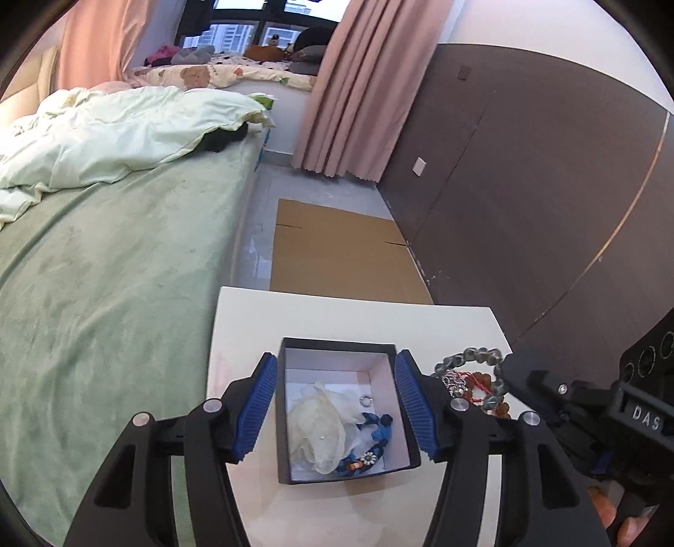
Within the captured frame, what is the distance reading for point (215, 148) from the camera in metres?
0.550

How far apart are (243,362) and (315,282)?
0.752 m

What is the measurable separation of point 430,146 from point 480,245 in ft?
2.231

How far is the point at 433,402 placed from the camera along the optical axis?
79mm

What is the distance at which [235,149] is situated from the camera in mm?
592

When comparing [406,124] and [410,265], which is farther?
[406,124]

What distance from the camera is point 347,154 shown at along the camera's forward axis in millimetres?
1492

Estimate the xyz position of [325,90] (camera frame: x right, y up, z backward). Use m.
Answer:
(-0.064, 1.135, -1.168)

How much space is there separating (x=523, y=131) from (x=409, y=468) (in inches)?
41.13

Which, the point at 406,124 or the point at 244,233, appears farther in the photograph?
the point at 406,124

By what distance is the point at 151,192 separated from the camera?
0.371 meters

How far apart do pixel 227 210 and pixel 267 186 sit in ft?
3.539

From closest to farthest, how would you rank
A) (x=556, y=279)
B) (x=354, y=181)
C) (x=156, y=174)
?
(x=156, y=174)
(x=556, y=279)
(x=354, y=181)

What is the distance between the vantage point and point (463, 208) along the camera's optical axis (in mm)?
958

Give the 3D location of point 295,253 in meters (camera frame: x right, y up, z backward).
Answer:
(-0.174, 0.146, -1.063)

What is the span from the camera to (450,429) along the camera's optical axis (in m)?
0.068

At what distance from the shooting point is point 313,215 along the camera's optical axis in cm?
128.9

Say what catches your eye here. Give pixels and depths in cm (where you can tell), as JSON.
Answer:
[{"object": "crumpled translucent pouch", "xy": [318, 427], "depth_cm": 19.2}, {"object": "black box", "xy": [341, 410], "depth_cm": 21.9}, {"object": "blue woven bracelet", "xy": [380, 444]}, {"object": "green bed", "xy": [105, 295]}, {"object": "small silver ring", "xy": [365, 401]}, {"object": "white table", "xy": [442, 328], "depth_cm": 35.7}]
